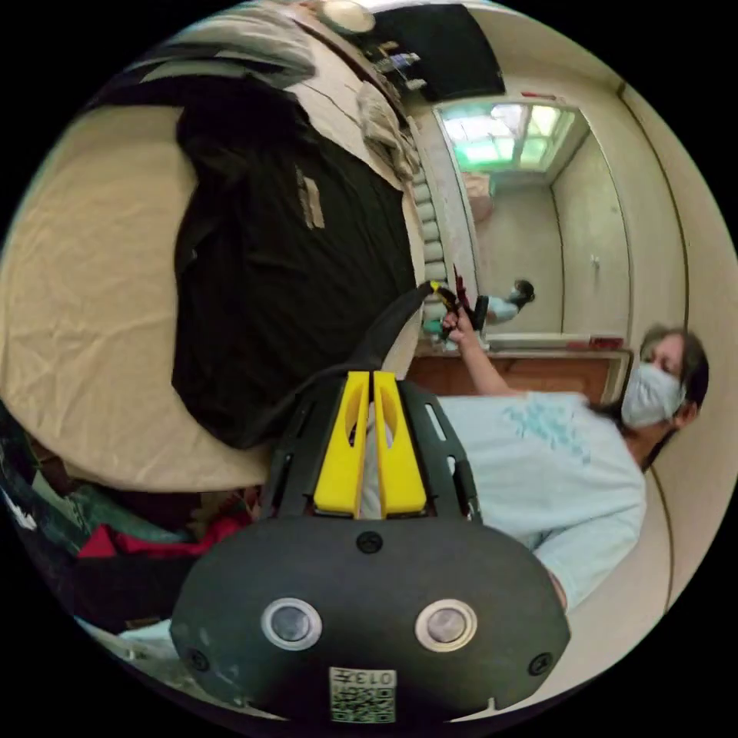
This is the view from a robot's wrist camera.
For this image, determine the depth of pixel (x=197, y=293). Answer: ~0.150 metres
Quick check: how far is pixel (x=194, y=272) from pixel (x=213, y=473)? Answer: ~0.190 metres
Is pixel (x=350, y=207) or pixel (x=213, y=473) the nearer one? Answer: pixel (x=213, y=473)
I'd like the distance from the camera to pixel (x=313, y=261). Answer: ~0.278 metres
